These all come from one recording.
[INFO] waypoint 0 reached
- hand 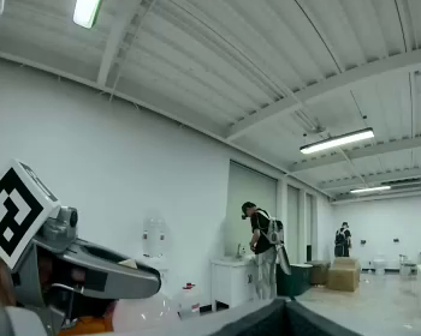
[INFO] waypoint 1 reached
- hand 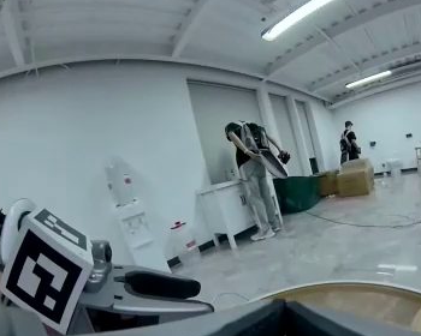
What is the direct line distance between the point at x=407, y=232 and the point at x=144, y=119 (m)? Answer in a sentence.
The real-world distance between the point at x=407, y=232 and the point at x=144, y=119 is approximately 3.3 metres.
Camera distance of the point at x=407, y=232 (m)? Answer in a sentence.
The distance from the camera to the point at x=407, y=232 is 0.9 metres.
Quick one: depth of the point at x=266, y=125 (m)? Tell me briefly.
The depth of the point at x=266, y=125 is 3.8 metres.
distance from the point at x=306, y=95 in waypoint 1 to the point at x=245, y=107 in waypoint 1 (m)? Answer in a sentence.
The actual distance between the point at x=306, y=95 in waypoint 1 and the point at x=245, y=107 in waypoint 1 is close to 2.3 metres.
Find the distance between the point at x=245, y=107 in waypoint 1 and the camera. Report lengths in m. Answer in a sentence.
The distance from the camera to the point at x=245, y=107 in waypoint 1 is 3.7 metres.
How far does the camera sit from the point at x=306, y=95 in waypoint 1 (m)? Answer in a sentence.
The depth of the point at x=306, y=95 in waypoint 1 is 4.7 metres.
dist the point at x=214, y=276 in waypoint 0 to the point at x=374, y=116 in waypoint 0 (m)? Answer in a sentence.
The Euclidean distance from the point at x=214, y=276 in waypoint 0 to the point at x=374, y=116 in waypoint 0 measures 3.5 metres.
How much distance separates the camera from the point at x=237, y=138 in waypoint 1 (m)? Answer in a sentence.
The photo places the point at x=237, y=138 in waypoint 1 at a depth of 2.3 metres.
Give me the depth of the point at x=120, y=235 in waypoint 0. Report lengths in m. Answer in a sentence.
The range from the camera to the point at x=120, y=235 in waypoint 0 is 2.2 metres.
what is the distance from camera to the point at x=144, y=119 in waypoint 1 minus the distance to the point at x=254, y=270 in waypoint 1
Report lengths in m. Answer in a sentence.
The point at x=144, y=119 in waypoint 1 is more remote from the camera than the point at x=254, y=270 in waypoint 1 by 1.2 metres.
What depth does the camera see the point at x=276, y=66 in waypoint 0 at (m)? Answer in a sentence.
The depth of the point at x=276, y=66 in waypoint 0 is 2.0 metres.
